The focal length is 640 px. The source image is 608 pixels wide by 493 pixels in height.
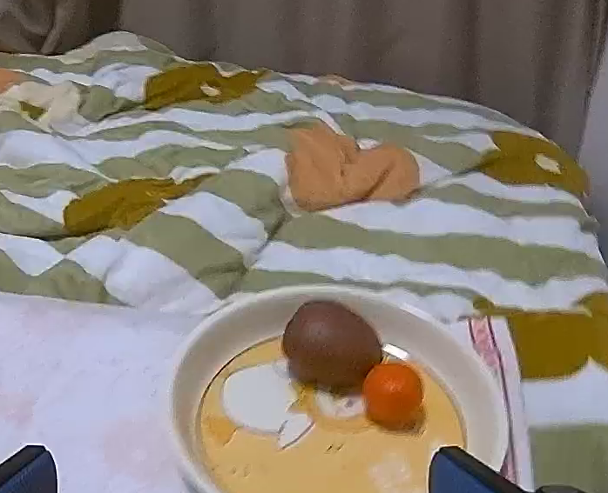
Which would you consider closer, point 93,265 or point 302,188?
point 93,265

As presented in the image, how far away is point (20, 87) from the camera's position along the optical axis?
114.6 cm

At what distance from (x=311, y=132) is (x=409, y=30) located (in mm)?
561

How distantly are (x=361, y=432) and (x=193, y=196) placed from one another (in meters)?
0.539

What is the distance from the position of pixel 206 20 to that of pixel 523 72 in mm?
761

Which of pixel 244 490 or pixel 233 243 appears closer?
pixel 244 490

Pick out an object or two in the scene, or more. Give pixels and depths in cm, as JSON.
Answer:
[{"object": "kiwi", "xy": [330, 343], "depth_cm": 39.2}, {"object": "plate", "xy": [488, 393], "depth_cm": 37.8}]

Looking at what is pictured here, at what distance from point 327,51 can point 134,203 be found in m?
0.780

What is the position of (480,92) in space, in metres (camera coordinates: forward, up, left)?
(1.517, 0.377, -0.432)

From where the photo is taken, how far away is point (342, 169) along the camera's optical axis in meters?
0.982

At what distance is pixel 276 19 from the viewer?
1455mm

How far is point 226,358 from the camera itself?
411 mm

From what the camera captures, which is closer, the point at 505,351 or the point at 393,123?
the point at 505,351

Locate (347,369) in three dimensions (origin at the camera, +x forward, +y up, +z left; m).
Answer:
(0.391, -0.075, -0.027)

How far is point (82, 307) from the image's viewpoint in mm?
462

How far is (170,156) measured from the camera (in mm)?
1009

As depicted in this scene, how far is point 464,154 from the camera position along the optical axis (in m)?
1.081

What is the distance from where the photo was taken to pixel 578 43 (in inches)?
49.96
